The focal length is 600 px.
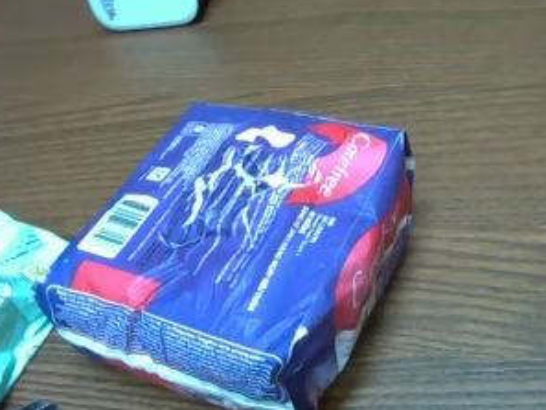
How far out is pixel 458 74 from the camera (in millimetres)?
373

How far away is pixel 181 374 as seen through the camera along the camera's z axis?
0.227 metres

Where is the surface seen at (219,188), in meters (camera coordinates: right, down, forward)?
(-0.021, -0.007, 0.254)

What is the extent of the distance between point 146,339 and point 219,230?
1.90 inches

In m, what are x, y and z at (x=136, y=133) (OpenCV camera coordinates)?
(-0.086, -0.046, 0.401)

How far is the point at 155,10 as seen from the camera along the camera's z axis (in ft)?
1.608

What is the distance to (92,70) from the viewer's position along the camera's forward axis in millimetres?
474

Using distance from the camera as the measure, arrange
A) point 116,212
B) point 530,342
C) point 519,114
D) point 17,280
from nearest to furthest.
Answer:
1. point 530,342
2. point 116,212
3. point 17,280
4. point 519,114

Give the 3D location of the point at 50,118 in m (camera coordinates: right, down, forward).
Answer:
(-0.152, -0.060, 0.436)

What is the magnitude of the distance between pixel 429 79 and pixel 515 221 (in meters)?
0.132

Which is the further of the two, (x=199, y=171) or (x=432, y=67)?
(x=432, y=67)

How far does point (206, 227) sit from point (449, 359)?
0.112 m

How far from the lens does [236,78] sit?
1.392 feet

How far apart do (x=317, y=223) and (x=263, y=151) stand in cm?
5.1

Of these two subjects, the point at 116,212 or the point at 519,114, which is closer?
the point at 116,212

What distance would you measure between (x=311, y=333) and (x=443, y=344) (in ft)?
0.241

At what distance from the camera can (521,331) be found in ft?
0.781

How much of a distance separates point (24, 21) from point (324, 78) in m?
0.314

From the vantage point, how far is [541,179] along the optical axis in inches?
11.60

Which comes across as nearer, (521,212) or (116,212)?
(116,212)

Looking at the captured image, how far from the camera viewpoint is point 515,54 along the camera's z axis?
1.229 ft

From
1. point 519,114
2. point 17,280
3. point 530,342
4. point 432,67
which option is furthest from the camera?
point 432,67

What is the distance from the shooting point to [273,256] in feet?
0.732
